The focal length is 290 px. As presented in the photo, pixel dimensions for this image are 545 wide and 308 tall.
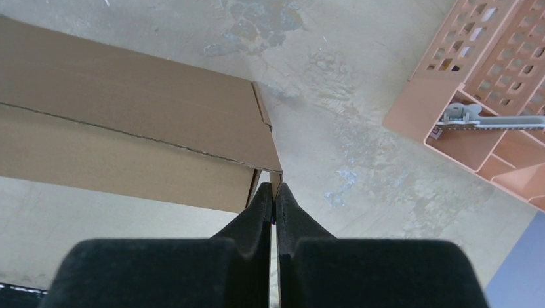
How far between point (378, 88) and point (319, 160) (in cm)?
11.8

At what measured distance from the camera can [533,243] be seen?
46.8 cm

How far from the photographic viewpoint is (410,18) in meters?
0.339

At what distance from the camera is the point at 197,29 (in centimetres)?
31.1

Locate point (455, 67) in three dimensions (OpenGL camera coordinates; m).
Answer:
(0.195, 0.093, -0.300)

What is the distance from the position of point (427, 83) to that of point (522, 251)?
385mm

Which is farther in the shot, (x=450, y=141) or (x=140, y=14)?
(x=450, y=141)

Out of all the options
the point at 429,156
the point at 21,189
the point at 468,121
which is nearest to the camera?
the point at 468,121

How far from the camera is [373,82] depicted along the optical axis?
35.6 centimetres

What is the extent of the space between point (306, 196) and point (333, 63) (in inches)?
6.93

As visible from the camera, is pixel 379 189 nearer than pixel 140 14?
No

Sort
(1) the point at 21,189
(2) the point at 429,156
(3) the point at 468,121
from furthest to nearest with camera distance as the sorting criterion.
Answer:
(2) the point at 429,156 → (1) the point at 21,189 → (3) the point at 468,121

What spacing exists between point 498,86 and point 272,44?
27.3cm

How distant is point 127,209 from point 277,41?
27.7cm

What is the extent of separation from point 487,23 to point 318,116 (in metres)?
0.195

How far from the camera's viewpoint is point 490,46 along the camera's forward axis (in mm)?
358

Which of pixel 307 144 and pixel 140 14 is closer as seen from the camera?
pixel 140 14

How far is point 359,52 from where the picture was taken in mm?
342

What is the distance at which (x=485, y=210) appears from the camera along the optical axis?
444mm

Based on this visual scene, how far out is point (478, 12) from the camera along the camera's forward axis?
0.302 meters

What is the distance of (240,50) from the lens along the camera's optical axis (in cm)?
32.4

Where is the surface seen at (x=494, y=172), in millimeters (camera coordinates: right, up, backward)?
(295, -25, -368)

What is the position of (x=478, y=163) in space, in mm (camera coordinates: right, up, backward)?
(229, -11, -310)
